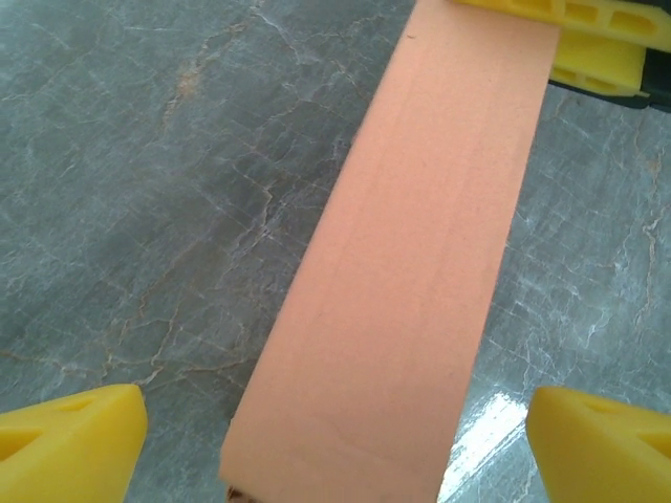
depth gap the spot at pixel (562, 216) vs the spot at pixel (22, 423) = 16.5cm
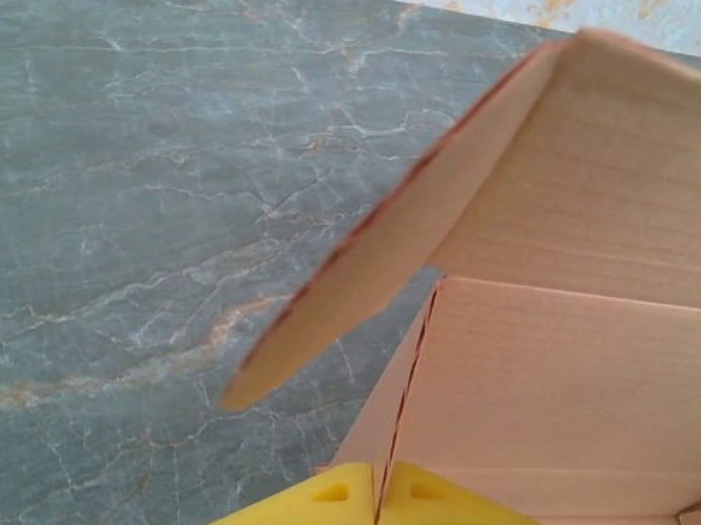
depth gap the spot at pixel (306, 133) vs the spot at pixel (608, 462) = 15.9cm
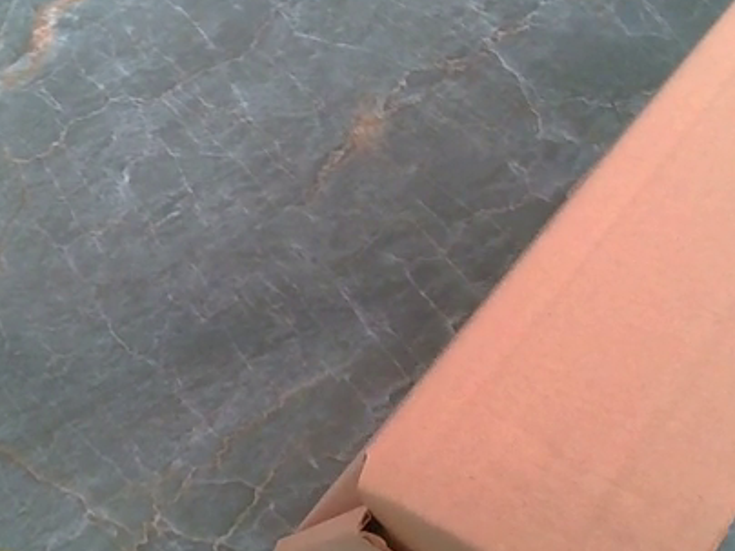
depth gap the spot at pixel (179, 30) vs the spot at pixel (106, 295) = 4.4cm
